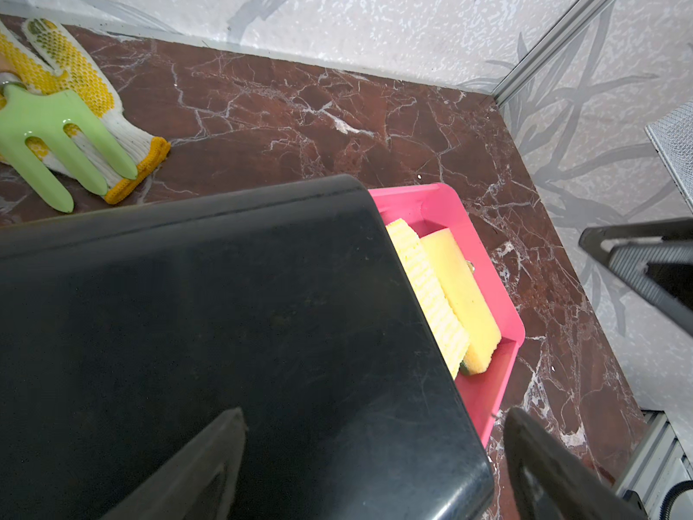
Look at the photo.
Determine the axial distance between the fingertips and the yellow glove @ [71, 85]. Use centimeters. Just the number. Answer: 24.1
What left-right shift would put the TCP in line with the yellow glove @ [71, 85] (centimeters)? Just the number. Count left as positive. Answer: 27.3
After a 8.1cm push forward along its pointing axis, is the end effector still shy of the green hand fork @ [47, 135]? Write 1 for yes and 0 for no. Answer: 1
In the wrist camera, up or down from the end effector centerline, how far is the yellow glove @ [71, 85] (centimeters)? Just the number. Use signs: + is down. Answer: -10.0
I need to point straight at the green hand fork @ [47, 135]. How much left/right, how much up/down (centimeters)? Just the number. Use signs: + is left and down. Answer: [27.2, -6.4]
